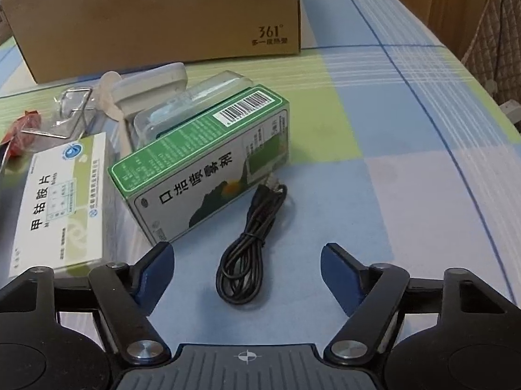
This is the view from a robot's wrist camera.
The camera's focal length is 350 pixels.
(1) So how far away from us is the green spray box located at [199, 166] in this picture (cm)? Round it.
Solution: Around 19 centimetres.
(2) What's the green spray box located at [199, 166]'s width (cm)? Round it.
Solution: About 6 centimetres.
